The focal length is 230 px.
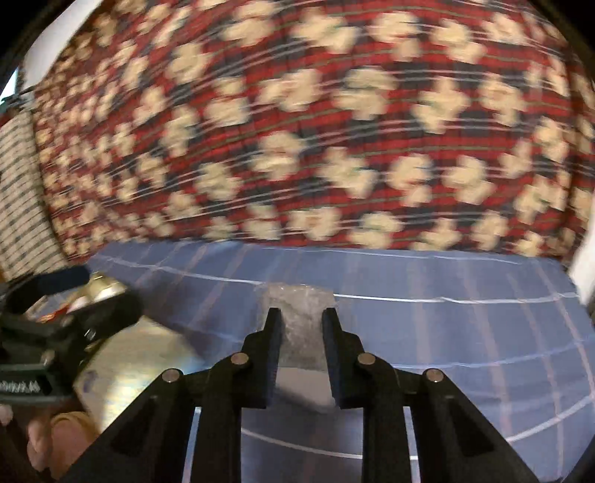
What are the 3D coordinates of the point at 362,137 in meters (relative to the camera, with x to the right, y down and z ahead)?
(0.080, -0.153, 0.261)

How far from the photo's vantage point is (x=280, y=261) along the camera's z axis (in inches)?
13.88

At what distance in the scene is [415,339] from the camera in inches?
8.25

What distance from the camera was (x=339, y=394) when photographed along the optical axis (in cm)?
6.6

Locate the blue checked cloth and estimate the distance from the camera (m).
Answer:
(446, 334), 0.203 m

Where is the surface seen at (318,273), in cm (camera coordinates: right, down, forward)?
(2.6, 2.5, 32.0)

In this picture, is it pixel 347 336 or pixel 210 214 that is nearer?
pixel 347 336

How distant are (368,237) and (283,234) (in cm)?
14.1

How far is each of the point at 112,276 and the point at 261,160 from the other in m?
0.41

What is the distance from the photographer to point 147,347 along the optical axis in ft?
0.55

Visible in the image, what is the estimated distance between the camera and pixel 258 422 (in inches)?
6.19

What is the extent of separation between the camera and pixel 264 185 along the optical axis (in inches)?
12.91

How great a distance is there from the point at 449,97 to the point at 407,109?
0.221 ft

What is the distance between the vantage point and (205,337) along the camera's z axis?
0.795ft

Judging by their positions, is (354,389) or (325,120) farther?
(325,120)

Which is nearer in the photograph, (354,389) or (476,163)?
(354,389)

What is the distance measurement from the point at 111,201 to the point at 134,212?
96mm

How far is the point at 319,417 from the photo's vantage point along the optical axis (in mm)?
158
